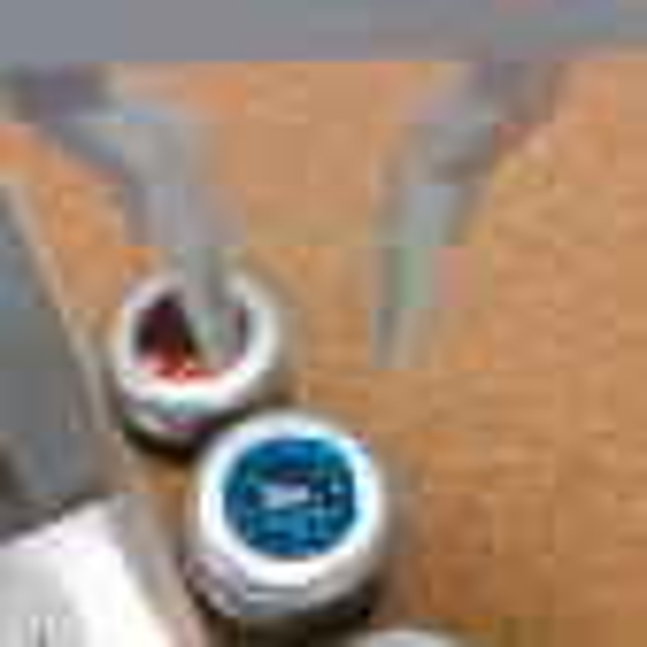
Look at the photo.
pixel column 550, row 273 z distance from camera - 36.9 centimeters
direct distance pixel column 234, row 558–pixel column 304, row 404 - 9.0 centimeters
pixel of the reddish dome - column 188, row 358
